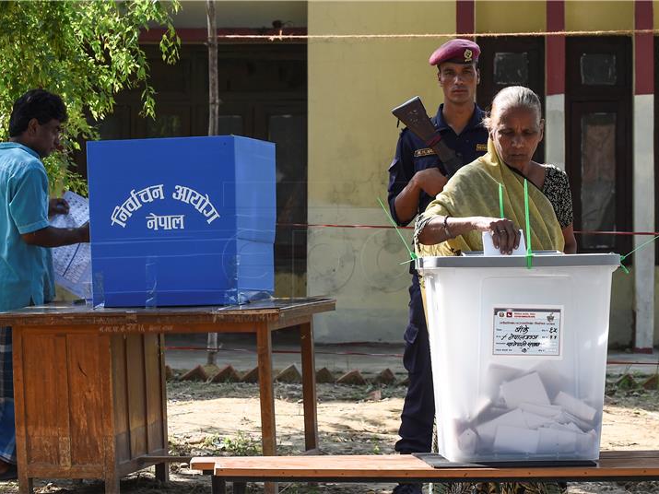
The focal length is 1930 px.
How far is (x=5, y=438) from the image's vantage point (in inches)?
348

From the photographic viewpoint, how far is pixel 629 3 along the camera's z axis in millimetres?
19022

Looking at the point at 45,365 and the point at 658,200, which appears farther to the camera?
the point at 658,200

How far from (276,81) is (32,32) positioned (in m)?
10.7

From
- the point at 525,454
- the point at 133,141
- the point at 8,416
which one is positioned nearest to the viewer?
the point at 525,454

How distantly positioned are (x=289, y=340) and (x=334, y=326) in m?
1.57

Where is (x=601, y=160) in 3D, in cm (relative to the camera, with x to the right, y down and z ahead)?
(280, -89, 1982)

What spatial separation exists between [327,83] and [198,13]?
5.47 feet

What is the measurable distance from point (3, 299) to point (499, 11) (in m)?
11.3

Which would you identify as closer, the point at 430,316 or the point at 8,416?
the point at 430,316

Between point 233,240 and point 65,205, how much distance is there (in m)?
2.00

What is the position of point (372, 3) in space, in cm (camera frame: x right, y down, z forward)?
(43, -243, 1920)

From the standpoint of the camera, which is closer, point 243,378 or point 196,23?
point 243,378

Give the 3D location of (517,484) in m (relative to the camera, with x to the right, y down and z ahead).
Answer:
(0.56, 0.71, 5.74)

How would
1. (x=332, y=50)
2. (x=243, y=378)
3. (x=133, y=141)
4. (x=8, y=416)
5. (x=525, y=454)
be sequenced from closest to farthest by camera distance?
(x=525, y=454) → (x=133, y=141) → (x=8, y=416) → (x=243, y=378) → (x=332, y=50)

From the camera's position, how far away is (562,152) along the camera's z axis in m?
18.9

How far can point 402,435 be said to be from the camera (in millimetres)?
7294

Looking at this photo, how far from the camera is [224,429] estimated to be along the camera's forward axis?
1110cm

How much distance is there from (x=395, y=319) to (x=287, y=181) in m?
2.96

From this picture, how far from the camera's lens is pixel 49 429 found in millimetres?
7761

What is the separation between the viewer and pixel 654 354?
61.3ft

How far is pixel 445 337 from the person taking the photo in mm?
4881

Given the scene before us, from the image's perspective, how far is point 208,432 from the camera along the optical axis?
10870mm
